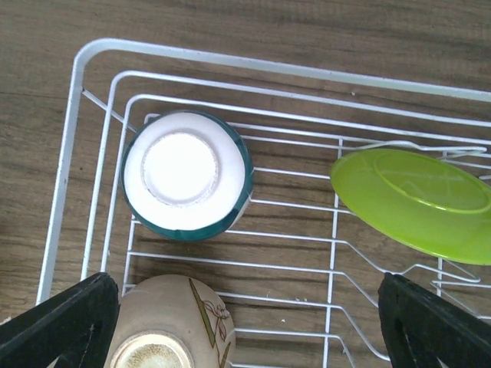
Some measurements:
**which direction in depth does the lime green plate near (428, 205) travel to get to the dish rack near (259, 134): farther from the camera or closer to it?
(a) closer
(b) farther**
b

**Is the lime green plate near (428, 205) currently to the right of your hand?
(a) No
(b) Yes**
b

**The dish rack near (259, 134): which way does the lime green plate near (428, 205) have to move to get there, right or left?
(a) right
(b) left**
b

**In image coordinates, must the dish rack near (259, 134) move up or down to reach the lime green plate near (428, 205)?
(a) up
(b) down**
b

